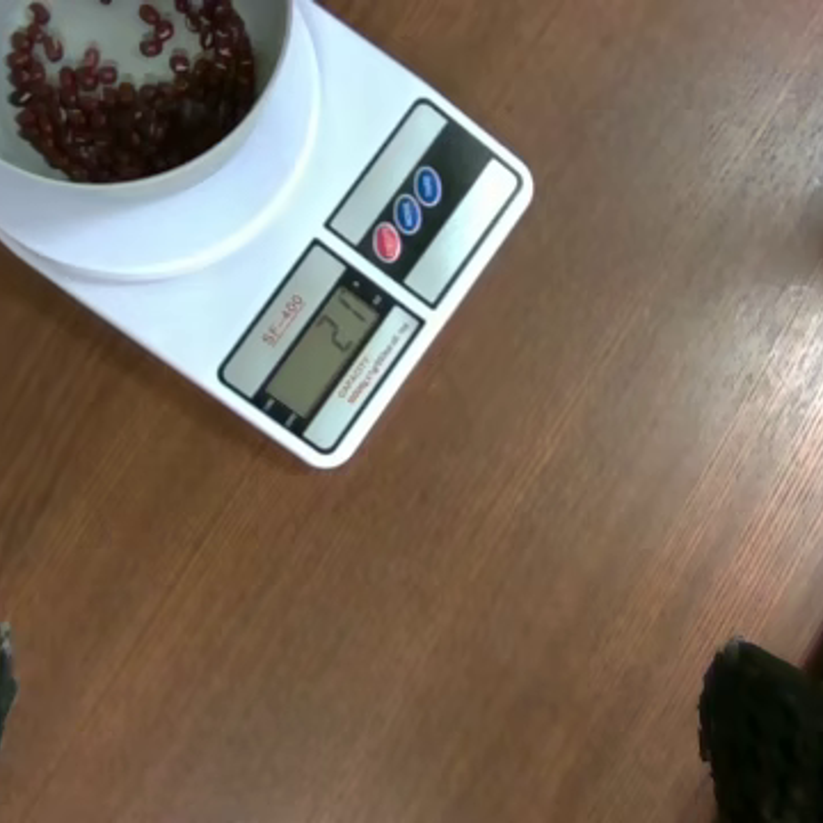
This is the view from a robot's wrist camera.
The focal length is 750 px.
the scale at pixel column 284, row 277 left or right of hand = left
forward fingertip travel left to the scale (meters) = 0.216
